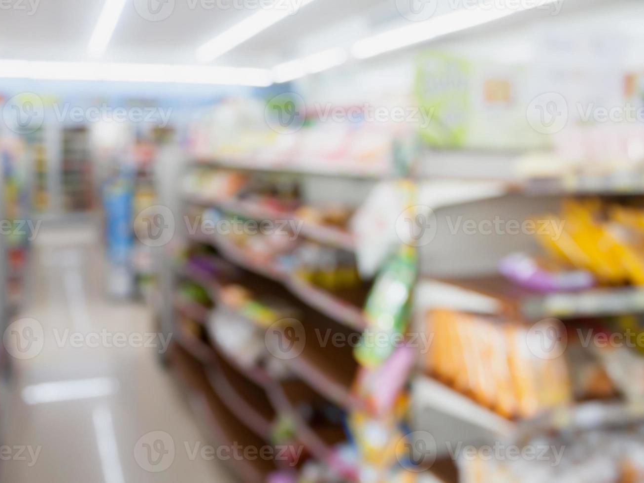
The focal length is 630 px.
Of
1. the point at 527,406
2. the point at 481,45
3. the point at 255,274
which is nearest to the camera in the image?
the point at 527,406

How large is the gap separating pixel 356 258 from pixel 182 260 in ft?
7.70

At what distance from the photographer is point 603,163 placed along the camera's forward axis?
6.16ft

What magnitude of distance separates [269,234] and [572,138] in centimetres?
230

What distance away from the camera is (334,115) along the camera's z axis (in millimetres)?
4543

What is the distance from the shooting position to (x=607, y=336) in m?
2.09

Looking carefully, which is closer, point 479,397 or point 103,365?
point 479,397

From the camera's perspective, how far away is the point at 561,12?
8.22 m

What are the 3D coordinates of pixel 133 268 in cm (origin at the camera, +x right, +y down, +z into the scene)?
(-248, 35, 821)

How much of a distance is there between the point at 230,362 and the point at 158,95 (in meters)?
12.5

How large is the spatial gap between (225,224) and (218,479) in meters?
1.79

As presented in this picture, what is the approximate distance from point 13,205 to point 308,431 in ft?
21.3

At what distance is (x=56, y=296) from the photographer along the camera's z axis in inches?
325

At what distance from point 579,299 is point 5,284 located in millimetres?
4643

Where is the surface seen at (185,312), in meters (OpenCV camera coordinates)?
(-1.17, 0.60, 5.35)

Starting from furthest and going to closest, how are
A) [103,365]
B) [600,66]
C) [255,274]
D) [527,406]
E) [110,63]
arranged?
[110,63] → [103,365] → [255,274] → [600,66] → [527,406]

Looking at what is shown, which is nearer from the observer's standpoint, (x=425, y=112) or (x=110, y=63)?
(x=425, y=112)

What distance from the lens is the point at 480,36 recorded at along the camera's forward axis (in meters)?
9.75

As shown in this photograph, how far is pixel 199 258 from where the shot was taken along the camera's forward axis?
5.08 m

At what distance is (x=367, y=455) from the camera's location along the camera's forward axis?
2384 millimetres

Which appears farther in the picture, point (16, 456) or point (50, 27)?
point (50, 27)

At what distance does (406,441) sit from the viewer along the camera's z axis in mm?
2183

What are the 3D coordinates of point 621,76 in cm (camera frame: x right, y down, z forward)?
(101, -55, 211)
